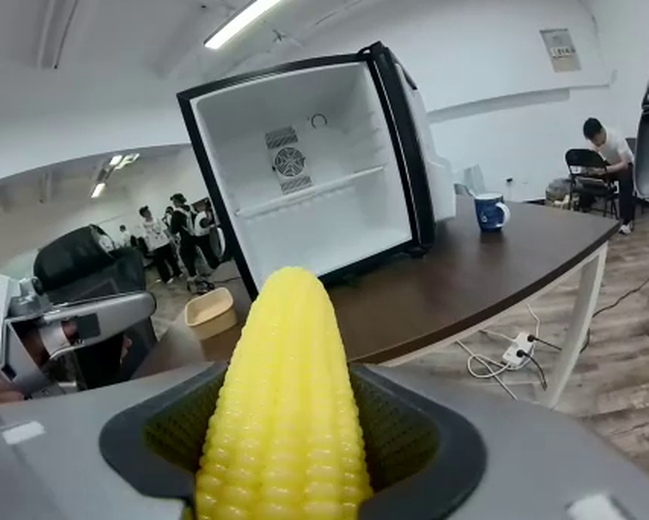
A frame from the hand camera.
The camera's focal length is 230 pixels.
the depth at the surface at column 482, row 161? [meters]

2.505 m

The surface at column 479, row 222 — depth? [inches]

23.2 in

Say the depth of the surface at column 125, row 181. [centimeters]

327.5 cm

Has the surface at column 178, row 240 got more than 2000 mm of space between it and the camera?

Yep

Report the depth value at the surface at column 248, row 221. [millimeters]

629 mm

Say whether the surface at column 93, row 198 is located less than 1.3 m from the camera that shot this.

Nope

